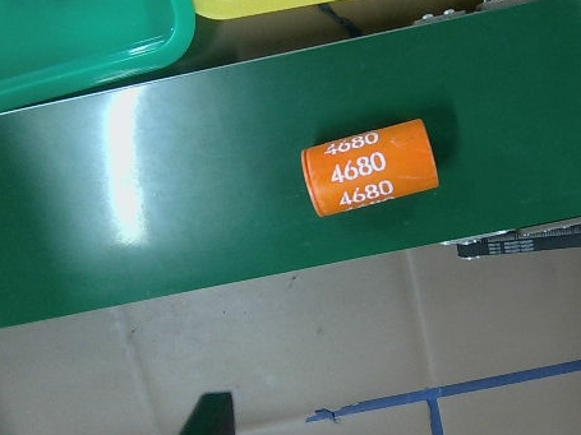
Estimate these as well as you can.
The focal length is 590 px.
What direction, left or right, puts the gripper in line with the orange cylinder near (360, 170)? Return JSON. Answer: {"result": "left"}
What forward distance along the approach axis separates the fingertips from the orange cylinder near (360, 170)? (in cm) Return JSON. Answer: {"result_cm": 21}
